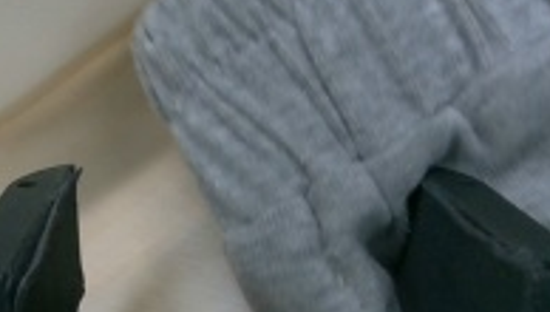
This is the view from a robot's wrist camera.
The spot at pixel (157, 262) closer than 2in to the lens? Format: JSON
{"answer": false}

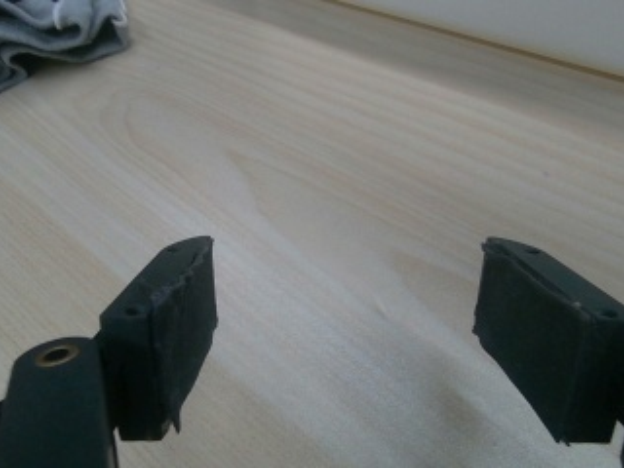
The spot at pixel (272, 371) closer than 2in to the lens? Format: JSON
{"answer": false}

